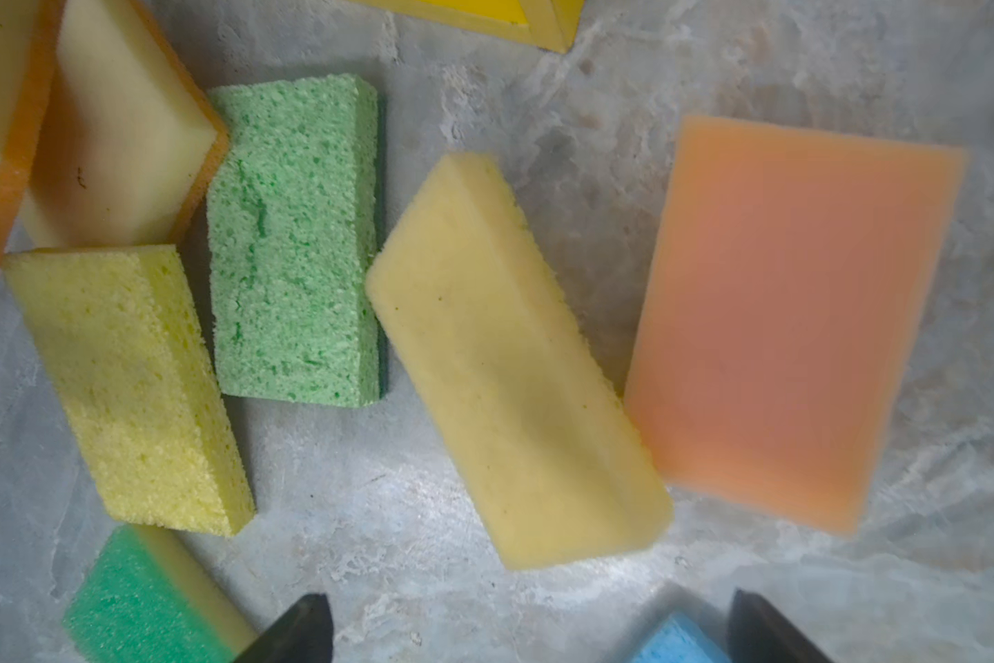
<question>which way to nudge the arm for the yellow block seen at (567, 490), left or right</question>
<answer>right</answer>
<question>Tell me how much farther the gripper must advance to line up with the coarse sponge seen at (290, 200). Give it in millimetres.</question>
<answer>around 124 millimetres</answer>
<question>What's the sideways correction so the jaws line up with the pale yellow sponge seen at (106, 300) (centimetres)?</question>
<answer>left 16.3 centimetres</answer>
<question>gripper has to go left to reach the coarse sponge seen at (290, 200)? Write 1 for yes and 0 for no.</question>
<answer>1</answer>
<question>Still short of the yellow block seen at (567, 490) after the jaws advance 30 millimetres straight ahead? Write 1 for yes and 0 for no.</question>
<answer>1</answer>
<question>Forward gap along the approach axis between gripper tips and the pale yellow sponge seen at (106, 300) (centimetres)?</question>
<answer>around 11.1 centimetres</answer>
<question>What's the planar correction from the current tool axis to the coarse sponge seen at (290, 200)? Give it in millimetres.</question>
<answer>left 90 millimetres, up 57 millimetres</answer>
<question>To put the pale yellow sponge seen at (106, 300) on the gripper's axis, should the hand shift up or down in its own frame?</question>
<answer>up</answer>
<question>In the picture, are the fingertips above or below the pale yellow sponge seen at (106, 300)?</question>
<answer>below</answer>
